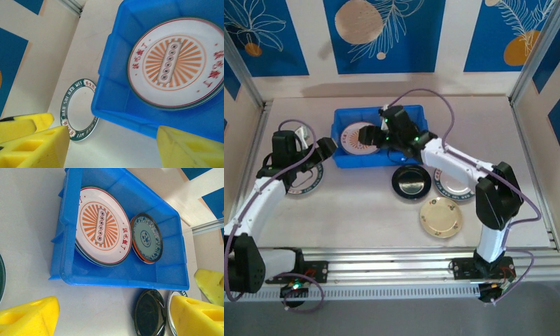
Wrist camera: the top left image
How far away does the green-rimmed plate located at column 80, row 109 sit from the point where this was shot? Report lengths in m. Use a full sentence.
In this image, the depth of the green-rimmed plate located at column 80, row 109 is roughly 0.42 meters.
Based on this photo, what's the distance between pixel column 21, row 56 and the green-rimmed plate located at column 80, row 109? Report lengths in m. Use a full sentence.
The distance separating pixel column 21, row 56 and the green-rimmed plate located at column 80, row 109 is roughly 0.31 meters.
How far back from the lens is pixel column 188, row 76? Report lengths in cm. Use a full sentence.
The camera sees pixel column 188, row 76 at a depth of 23 centimeters.
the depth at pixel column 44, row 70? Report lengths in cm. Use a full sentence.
The range from the camera to pixel column 44, row 70 is 58 centimeters.
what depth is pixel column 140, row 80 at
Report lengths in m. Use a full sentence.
The camera sees pixel column 140, row 80 at a depth of 0.28 meters.
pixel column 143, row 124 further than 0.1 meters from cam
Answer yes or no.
Yes
